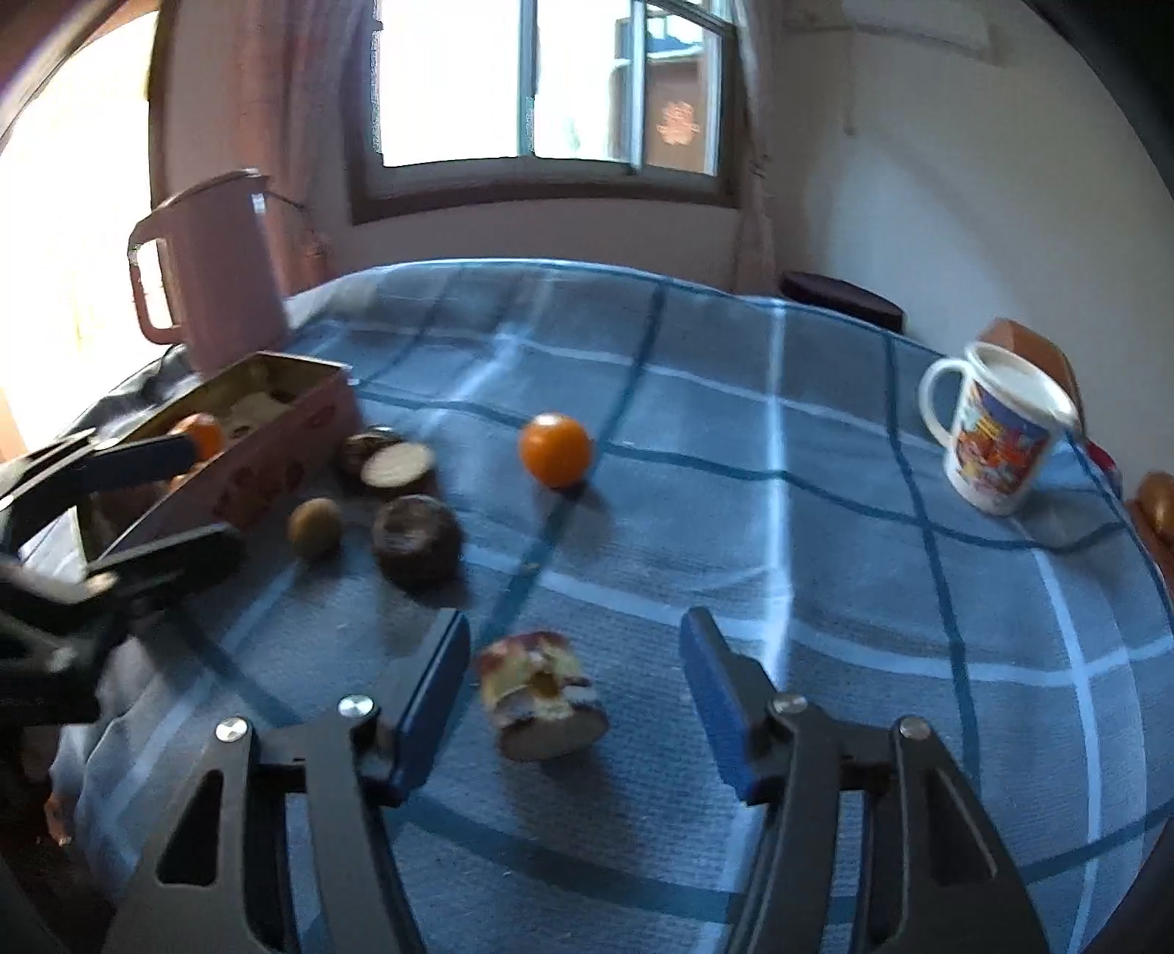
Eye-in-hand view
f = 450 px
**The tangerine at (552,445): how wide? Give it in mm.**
39

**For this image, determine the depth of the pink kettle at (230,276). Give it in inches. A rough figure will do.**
13

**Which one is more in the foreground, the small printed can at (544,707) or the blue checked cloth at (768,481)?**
small printed can

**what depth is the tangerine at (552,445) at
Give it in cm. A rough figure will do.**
21

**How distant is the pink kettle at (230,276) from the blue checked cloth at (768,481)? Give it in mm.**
525

